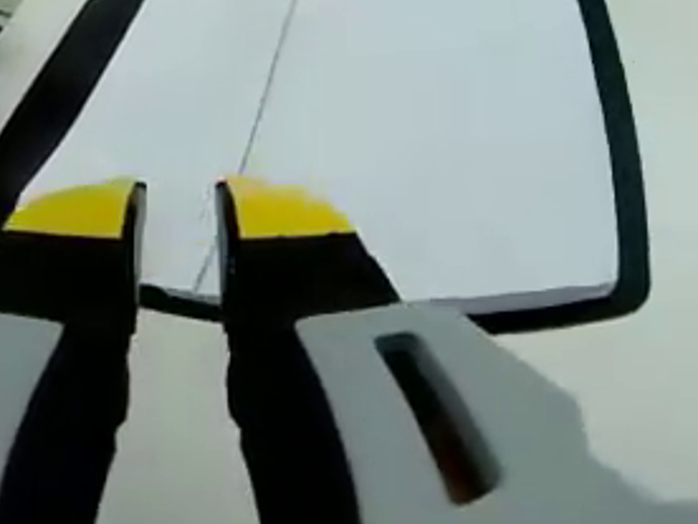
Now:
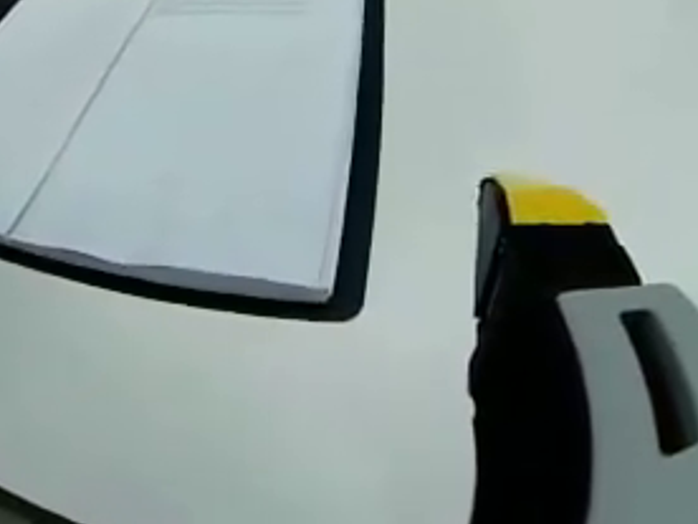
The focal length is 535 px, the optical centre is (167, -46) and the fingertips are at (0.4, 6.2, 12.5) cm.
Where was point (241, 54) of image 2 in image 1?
out of view
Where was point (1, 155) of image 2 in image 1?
[171, 180]
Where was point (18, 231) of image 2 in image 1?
[208, 281]
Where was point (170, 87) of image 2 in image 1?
[359, 57]
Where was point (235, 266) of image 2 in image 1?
[500, 276]
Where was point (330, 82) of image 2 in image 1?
[547, 10]
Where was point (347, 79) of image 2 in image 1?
[565, 1]
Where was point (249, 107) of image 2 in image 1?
[462, 62]
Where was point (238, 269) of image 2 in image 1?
[502, 287]
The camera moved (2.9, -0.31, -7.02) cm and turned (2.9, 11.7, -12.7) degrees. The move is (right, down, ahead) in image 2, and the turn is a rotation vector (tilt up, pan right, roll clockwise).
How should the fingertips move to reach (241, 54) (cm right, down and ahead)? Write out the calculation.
Same point in image 1: out of view, so can't triangulate
Depth ~ 37.4 cm
Right of the camera ~ 5.3 cm
Down from the camera ~ 7.1 cm
Offset = (right, down, depth) - fingertips = (5.3, 7.1, 37.4) - (0.4, 6.2, 12.5) = (4.9, 0.9, 24.9) cm
Would closing now pinch that exact spot? no
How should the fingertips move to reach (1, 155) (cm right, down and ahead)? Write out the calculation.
Same point in image 1: (171, 180)
Lens distortion: too large to triangulate
Depth ~ 34.9 cm
Right of the camera ~ -11.8 cm
Down from the camera ~ 14.3 cm
Offset = (right, down, depth) - fingertips = (-11.8, 14.3, 34.9) - (0.4, 6.2, 12.5) = (-12.2, 8.1, 22.4) cm
Would closing now pinch that exact spot? no
